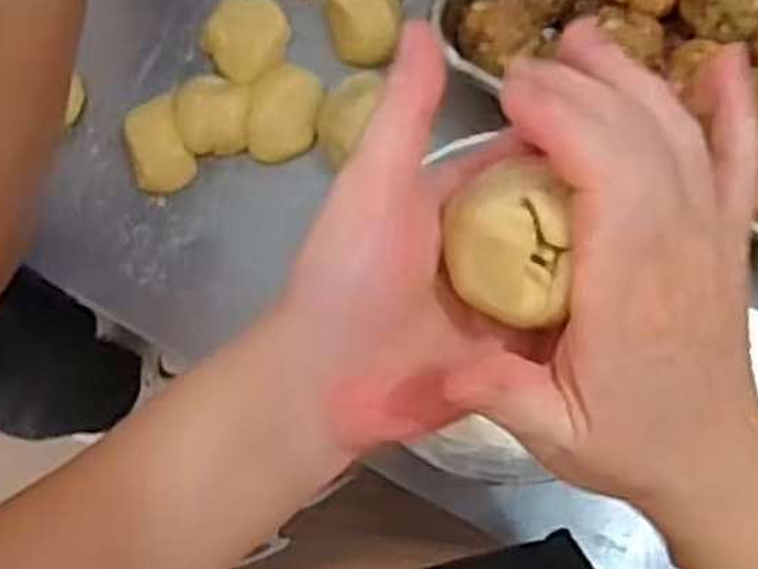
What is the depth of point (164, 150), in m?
0.609
